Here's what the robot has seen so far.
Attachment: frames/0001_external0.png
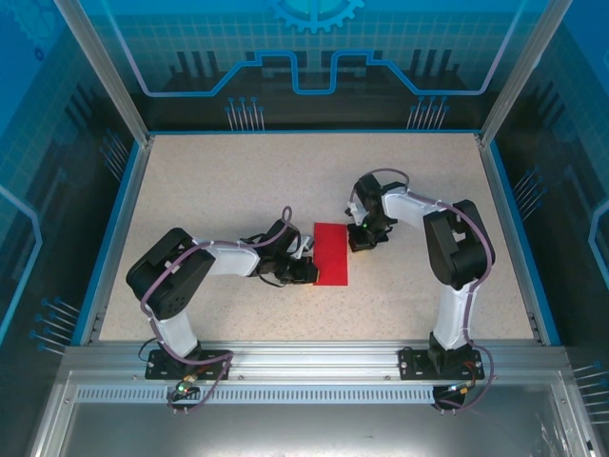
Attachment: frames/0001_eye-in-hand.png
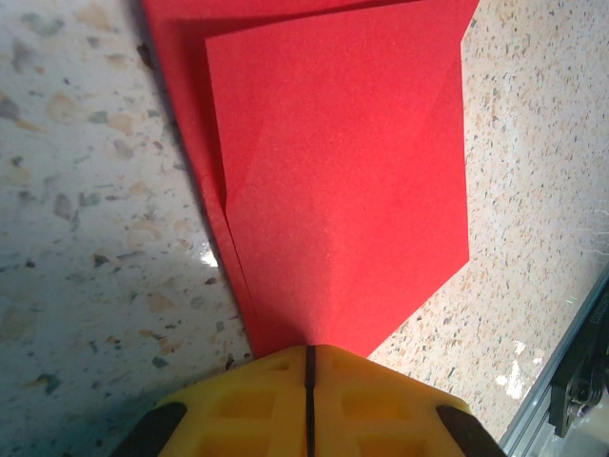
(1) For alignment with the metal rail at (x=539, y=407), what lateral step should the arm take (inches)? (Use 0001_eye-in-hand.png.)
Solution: Right by 6.7 inches
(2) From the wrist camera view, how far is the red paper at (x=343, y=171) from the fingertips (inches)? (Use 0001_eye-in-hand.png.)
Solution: 1.9 inches
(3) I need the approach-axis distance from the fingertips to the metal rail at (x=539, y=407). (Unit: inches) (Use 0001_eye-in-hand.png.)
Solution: 4.6 inches
